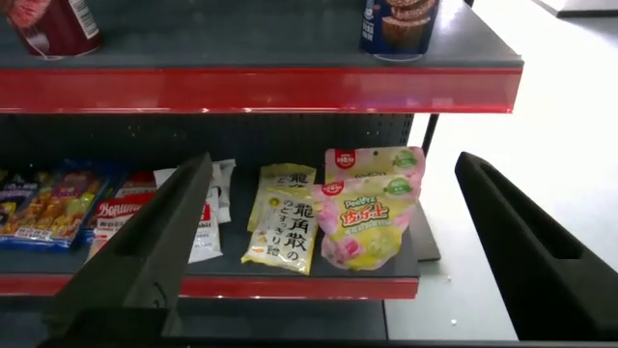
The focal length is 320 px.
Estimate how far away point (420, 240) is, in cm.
124.7
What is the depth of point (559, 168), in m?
1.56
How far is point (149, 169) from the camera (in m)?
0.82
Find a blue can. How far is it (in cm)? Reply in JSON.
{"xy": [398, 23], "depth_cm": 26.6}
